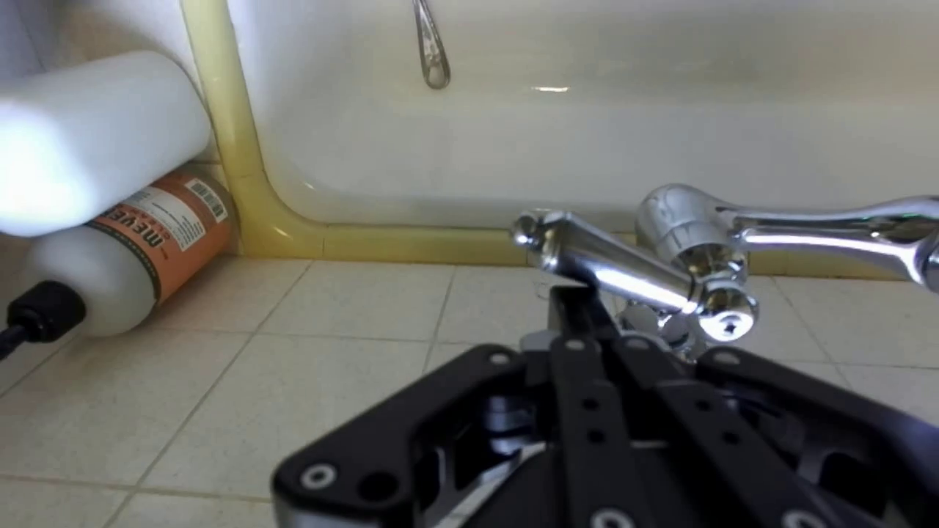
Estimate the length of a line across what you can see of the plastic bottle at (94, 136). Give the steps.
Physical size ~ 7.9 cm
Edge pixels: (77, 66), (111, 204)
Size in the image = sqrt((111 - 77)**2 + (204 - 66)**2) = 142 px
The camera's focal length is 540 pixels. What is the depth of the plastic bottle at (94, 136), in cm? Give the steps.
Distance from the camera = focal length * physical size / size in the image = 540 * 7.9 / 142 = 30.0 cm
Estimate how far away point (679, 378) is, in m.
0.11
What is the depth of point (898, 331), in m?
0.32
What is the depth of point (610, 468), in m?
0.08
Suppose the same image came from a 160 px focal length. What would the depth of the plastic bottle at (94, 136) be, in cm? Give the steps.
Distance from the camera = focal length * physical size / size in the image = 160 * 7.9 / 142 = 8.9 cm
